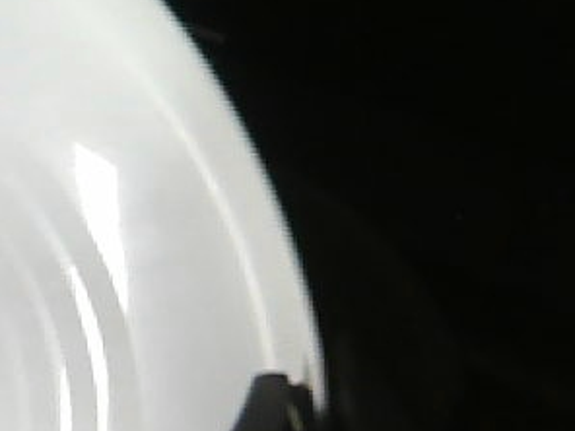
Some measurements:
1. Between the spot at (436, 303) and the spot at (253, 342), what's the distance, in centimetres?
Estimated: 6.1 cm.
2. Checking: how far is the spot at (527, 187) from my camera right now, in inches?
It's 7.3 in away.
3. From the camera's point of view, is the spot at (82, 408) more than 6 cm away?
Yes.
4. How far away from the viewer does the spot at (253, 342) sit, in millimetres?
Depth: 136 mm.
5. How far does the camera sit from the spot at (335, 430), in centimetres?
Roughly 10.1 cm from the viewpoint.
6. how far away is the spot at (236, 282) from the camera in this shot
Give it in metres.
Somewhere near 0.138 m.
